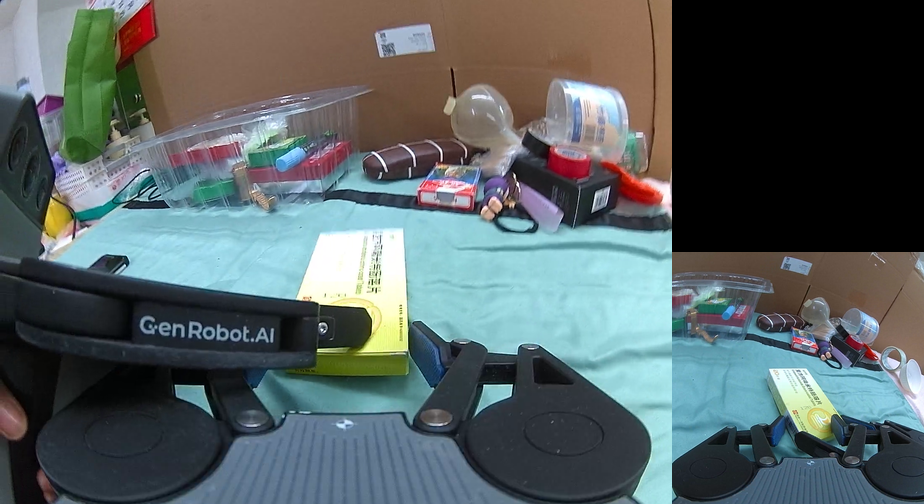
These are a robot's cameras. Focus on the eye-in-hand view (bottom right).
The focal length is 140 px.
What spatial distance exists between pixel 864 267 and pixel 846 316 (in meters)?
0.188

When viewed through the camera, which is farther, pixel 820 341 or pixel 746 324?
pixel 820 341

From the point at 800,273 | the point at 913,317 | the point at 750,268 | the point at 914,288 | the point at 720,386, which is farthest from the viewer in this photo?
the point at 913,317

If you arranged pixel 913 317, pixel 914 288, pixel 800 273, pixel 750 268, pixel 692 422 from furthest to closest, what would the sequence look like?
1. pixel 913 317
2. pixel 914 288
3. pixel 800 273
4. pixel 750 268
5. pixel 692 422

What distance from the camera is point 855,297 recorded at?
0.406 m

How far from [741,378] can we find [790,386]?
75 millimetres

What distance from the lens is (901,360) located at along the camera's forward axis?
1.272 feet

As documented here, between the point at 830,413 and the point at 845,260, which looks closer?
the point at 830,413

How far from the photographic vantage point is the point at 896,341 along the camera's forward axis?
572mm

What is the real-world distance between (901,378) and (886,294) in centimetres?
31.4

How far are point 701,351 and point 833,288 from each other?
38.8 centimetres

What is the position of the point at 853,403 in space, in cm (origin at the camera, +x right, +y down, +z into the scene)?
(10.1, 4.6, 24.8)

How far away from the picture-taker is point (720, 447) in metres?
0.066

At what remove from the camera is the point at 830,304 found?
0.416m

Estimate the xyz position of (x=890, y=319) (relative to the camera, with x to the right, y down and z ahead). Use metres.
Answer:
(0.381, -0.252, 0.482)

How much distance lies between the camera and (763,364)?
24.0 cm

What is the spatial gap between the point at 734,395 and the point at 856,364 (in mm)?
326

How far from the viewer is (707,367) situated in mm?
190

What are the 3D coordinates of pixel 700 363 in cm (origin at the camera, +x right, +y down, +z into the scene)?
(-15.2, -2.3, 18.9)

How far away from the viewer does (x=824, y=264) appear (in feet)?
1.032

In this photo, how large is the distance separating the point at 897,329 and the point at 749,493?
0.724 m

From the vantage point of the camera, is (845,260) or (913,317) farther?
(913,317)

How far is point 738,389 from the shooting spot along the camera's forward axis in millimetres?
182
